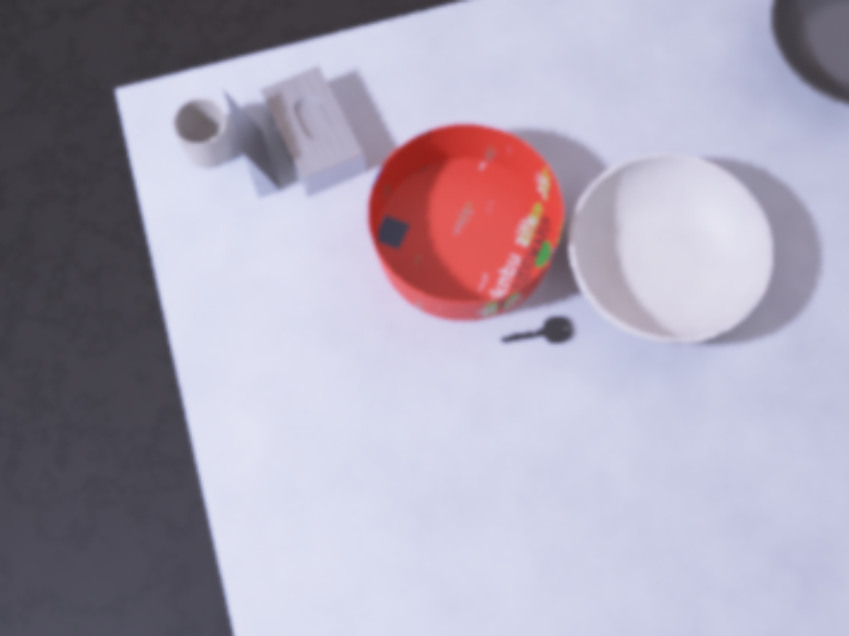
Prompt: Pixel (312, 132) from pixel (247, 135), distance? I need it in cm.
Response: 5.3

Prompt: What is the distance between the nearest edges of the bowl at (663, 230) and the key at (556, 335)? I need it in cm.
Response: 2.7

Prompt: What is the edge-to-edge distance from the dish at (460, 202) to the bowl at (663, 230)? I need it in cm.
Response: 0.7

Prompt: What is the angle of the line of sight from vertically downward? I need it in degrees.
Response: 19

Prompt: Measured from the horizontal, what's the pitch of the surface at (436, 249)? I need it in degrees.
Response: 0

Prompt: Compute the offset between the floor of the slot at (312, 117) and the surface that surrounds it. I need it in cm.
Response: 0.5

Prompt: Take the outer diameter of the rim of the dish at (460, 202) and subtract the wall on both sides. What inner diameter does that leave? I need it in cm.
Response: 14.6

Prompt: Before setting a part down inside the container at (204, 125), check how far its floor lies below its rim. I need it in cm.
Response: 4.0

